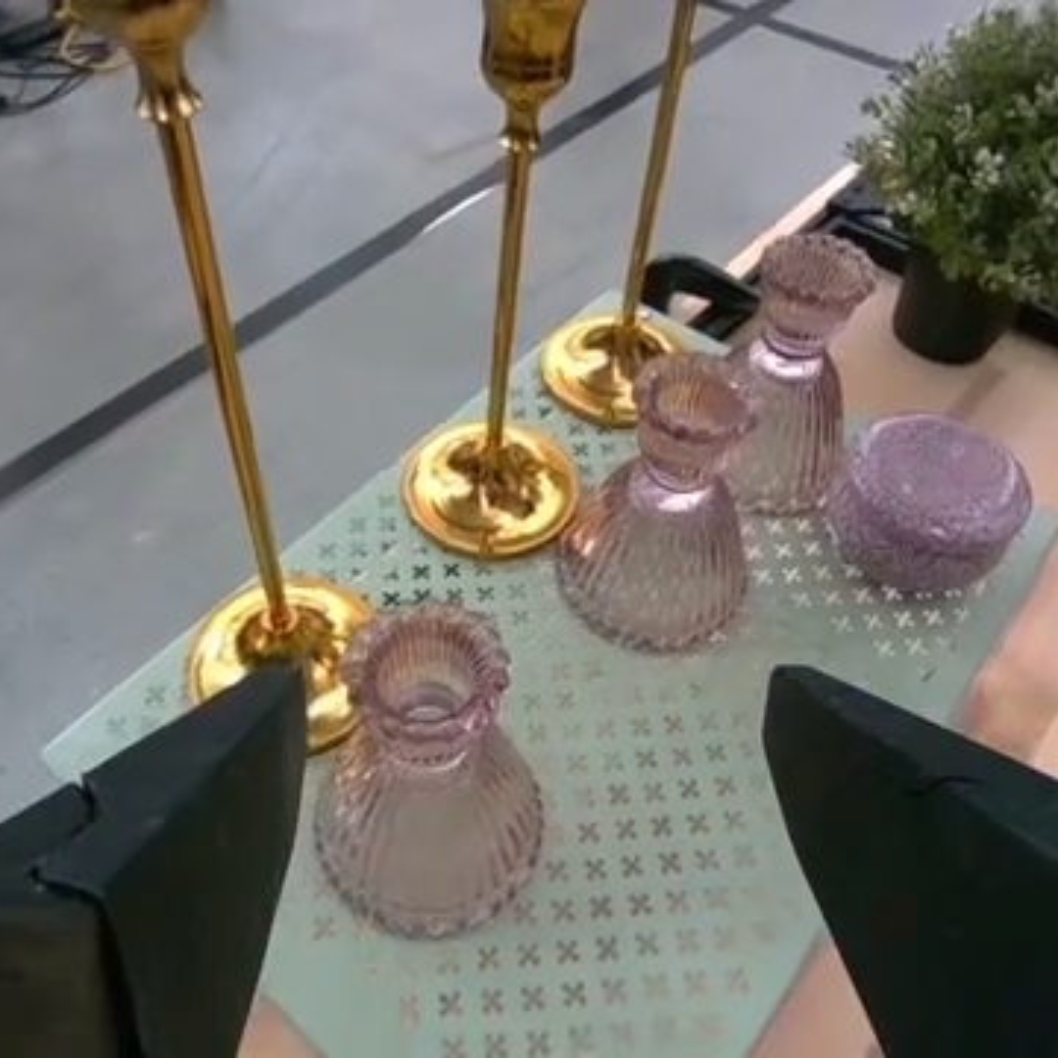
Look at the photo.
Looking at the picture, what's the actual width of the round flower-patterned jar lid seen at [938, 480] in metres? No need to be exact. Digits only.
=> 0.06
